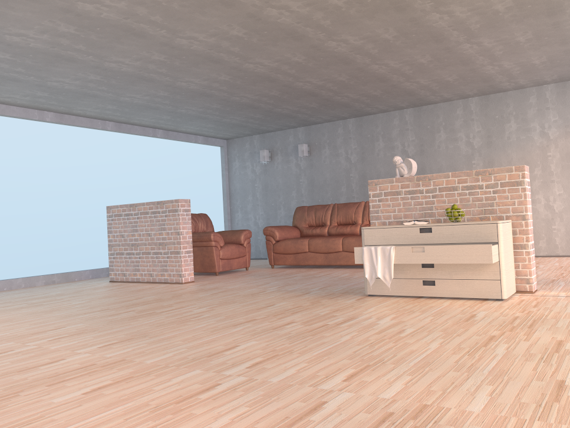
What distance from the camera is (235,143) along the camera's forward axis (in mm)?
10677

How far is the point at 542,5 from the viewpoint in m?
4.56

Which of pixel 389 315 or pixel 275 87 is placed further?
pixel 275 87

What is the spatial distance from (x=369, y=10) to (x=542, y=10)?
1.62 meters

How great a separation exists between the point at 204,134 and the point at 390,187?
5790mm

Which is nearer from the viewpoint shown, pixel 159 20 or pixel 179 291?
pixel 159 20

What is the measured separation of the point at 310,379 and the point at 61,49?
14.0 feet

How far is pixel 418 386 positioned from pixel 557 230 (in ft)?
20.7

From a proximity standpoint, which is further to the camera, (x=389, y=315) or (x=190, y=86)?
(x=190, y=86)

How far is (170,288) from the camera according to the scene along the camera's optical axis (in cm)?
611

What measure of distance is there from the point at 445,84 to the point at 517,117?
1.38 m

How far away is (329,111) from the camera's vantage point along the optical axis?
337 inches

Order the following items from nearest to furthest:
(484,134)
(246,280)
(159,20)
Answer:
(159,20) → (246,280) → (484,134)

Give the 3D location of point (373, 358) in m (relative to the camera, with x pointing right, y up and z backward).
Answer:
(0.43, -0.71, -2.57)

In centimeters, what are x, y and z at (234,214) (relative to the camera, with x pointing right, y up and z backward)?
(-104, -1, -1072)

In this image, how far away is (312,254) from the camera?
7674 mm

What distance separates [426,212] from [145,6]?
9.76ft

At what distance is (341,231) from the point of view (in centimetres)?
803

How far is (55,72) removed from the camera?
5.75 metres

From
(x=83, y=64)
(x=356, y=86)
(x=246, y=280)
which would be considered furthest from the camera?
(x=356, y=86)

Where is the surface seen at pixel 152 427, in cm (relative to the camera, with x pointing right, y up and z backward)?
(-46, -74, -182)

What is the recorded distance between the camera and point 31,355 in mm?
3038

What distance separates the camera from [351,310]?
13.0 feet
